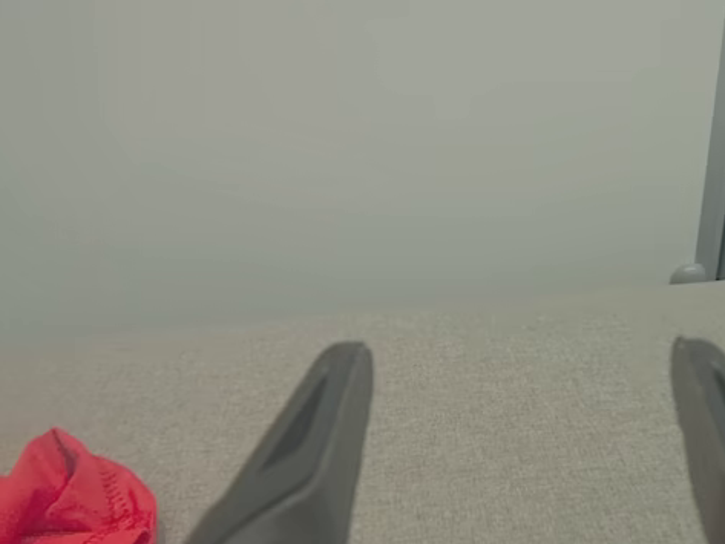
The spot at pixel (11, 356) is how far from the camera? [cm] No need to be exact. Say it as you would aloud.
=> Forty-seven centimetres
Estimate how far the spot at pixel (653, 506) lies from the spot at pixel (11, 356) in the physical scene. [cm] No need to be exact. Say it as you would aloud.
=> Thirty-seven centimetres
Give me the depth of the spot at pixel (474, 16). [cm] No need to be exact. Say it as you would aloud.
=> Sixty-five centimetres
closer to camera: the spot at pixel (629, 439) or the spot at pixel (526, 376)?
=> The spot at pixel (629, 439)
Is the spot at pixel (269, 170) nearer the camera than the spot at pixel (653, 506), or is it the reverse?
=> The spot at pixel (653, 506)
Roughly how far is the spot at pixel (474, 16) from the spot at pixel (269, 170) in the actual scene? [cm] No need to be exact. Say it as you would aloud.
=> Twenty-two centimetres
